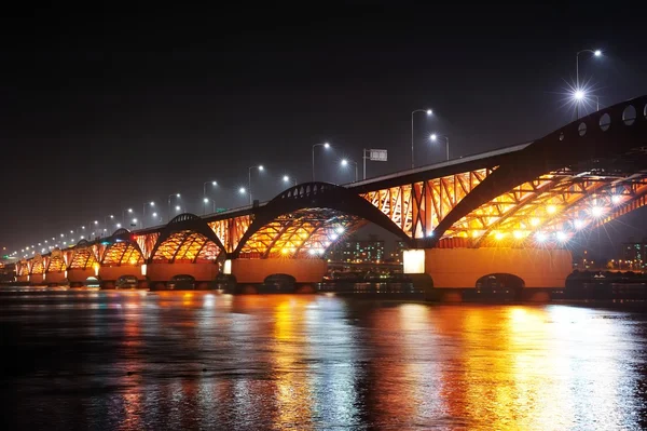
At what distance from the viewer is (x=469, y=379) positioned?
60.9 feet

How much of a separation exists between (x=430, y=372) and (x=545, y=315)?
29.0 meters

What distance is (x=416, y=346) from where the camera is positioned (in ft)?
89.8

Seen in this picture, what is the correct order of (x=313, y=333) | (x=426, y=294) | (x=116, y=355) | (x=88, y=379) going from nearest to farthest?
1. (x=88, y=379)
2. (x=116, y=355)
3. (x=313, y=333)
4. (x=426, y=294)

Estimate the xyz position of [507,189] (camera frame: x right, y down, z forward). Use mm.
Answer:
(13543, -1906, 60906)

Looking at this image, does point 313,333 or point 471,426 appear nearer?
point 471,426

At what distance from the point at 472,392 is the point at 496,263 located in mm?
57651

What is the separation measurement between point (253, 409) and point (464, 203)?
52.7 m

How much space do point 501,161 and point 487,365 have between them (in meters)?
41.6

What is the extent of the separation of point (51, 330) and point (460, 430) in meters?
28.8

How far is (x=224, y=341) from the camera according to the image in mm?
29750

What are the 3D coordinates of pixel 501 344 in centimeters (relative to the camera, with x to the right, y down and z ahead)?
(601, 432, 2784)

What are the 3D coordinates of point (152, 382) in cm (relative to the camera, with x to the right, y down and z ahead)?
(-379, 371, 1836)

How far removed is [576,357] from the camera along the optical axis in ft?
77.2

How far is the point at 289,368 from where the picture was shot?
20922mm

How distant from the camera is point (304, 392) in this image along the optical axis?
658 inches

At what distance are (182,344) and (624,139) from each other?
97.9 ft

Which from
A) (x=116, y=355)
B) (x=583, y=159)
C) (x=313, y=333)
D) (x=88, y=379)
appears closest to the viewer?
(x=88, y=379)

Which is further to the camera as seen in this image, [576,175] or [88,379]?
[576,175]

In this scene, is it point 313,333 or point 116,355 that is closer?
point 116,355

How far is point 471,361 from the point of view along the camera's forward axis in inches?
883

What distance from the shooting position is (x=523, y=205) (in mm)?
65625

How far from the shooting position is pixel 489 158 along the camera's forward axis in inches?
2475
